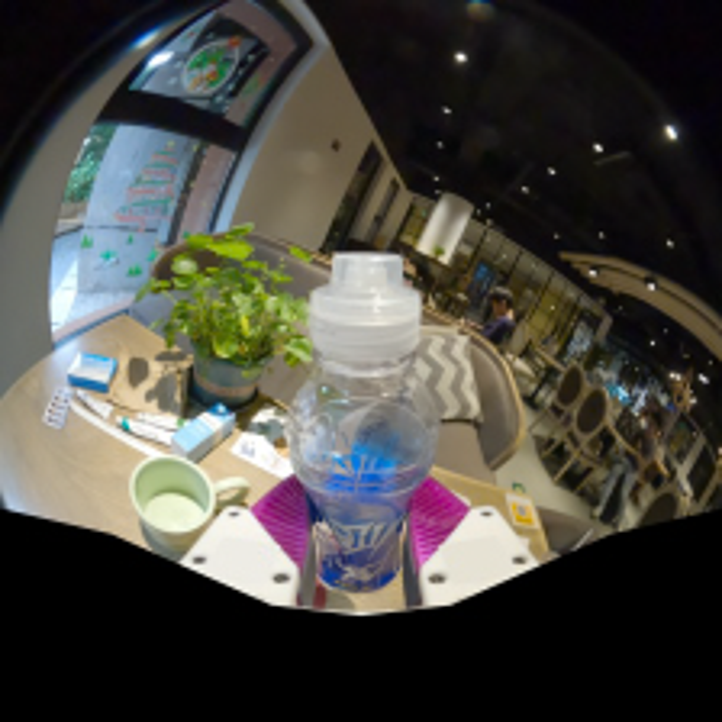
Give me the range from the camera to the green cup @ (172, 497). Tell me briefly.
Around 0.9 feet.
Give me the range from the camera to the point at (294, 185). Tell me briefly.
Around 6.3 feet.
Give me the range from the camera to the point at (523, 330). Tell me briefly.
Around 11.2 feet.
